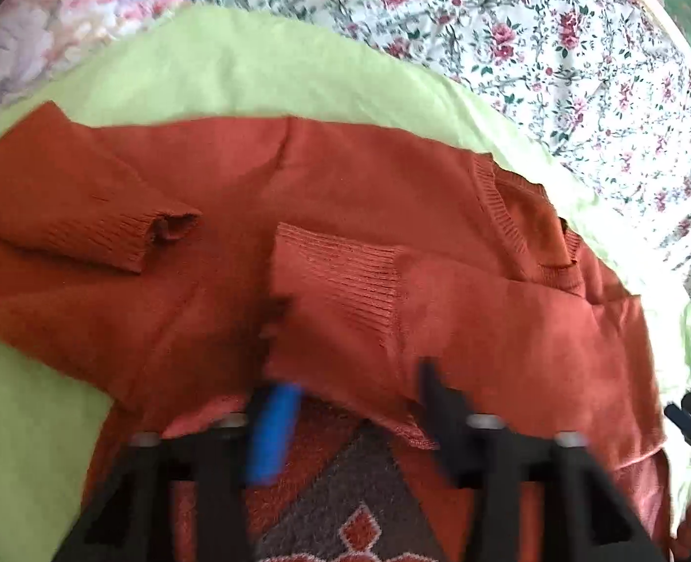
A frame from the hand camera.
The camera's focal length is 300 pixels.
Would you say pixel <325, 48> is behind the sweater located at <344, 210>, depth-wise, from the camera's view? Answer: Yes
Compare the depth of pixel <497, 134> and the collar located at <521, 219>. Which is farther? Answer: My answer is pixel <497, 134>.
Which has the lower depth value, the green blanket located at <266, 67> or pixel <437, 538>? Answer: Going with pixel <437, 538>.
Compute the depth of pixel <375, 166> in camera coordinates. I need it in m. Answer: It's about 0.199 meters away.
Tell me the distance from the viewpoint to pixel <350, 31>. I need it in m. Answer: 0.274 meters from the camera.
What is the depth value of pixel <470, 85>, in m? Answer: It's about 0.305 meters away.
